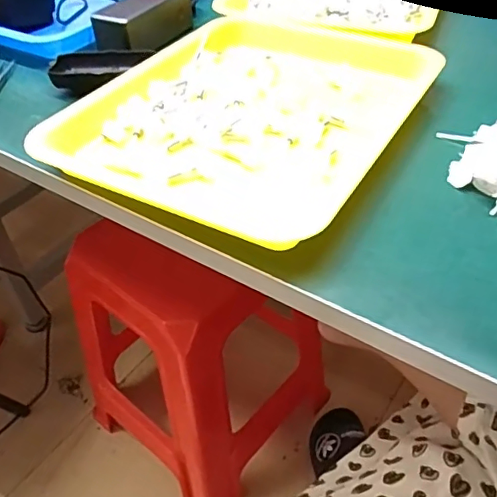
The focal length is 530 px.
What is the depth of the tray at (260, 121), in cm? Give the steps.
Edge pixels: (24, 147), (443, 56)
Actual span ≈ 38.9 cm
Span in the image = √((443 - 24)² + (147 - 56)²) = 429 px
Depth = focal length · actual span / span in the image = 530 · 38.9 / 429 = 48.1 cm
